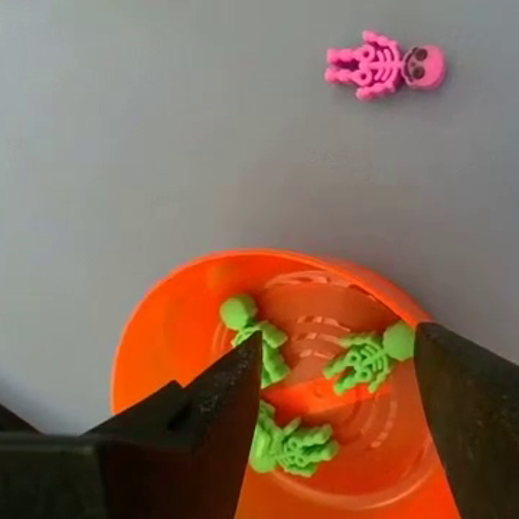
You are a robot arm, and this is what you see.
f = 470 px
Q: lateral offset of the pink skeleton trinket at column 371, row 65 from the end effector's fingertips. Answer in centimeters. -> right 1.4
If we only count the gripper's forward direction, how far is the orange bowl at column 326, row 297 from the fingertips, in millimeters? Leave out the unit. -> 53
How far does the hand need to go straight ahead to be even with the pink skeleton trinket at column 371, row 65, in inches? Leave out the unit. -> 2.0
